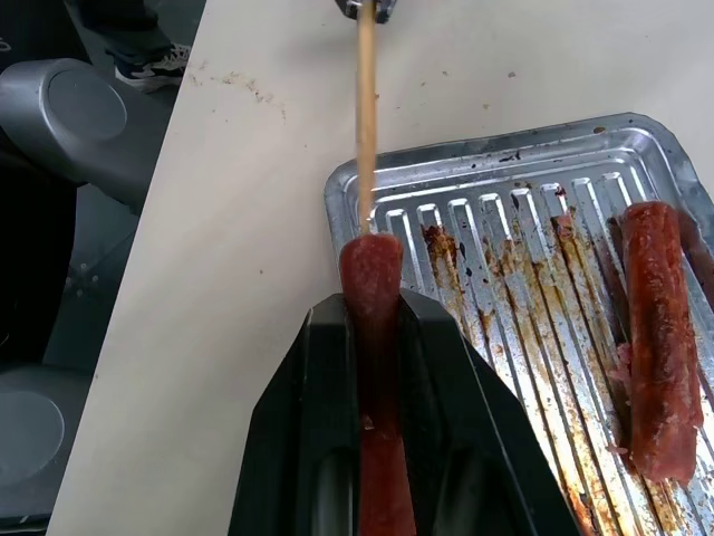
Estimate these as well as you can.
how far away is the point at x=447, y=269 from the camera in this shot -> 17.0 cm.
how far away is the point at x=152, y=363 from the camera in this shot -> 15.8 cm.
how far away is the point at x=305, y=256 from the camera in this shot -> 17.7 cm.
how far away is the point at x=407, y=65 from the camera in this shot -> 20.4 cm.
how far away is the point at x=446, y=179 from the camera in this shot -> 18.1 cm.
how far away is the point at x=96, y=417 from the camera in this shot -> 15.1 cm.
